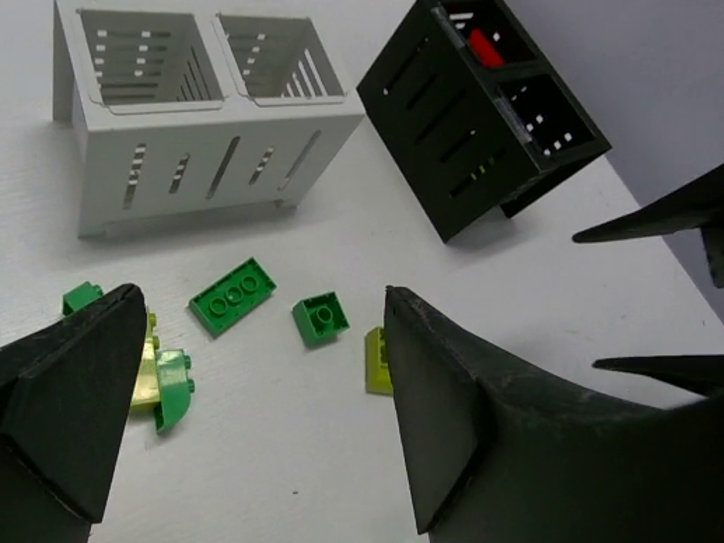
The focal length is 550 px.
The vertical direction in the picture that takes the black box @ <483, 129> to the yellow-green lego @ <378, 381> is down.
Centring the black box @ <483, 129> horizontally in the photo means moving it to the left.
